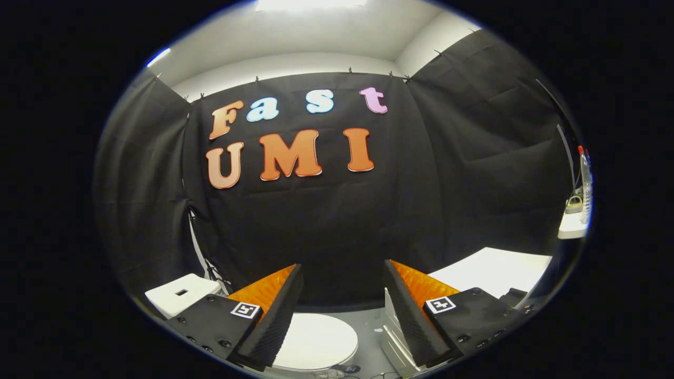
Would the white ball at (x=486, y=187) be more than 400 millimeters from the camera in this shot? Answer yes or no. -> There isn't a white ball in this view.
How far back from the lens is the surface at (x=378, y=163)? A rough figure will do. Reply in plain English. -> Its depth is about 1086 millimeters.
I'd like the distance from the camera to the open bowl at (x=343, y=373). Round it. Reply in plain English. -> No open bowl in view, so I can't say.
